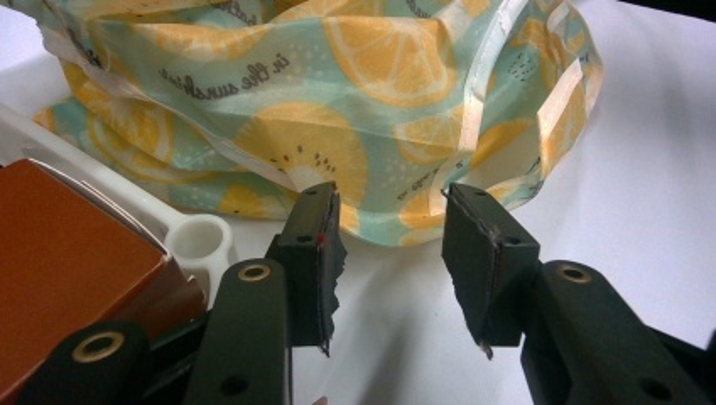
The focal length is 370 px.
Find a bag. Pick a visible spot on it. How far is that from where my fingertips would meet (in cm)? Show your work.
Where the fingertips would meet: at (389, 227), depth ≈ 11.4 cm
Bag: at (338, 93), depth ≈ 10.2 cm
Forward = object depth - fingertip depth = 10.2 - 11.4 = -1.2 cm
Right of the fingertips ≈ -1.5 cm
Down from the fingertips ≈ -3.8 cm
Total distance = sqrt(forward^2 + right^2 + down^2) = sqrt((-1.2)^2 + (-1.5)^2 + (-3.8)^2) = 4.3 cm
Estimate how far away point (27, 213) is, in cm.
7.0
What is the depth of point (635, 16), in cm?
29.8
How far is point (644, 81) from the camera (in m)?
0.232
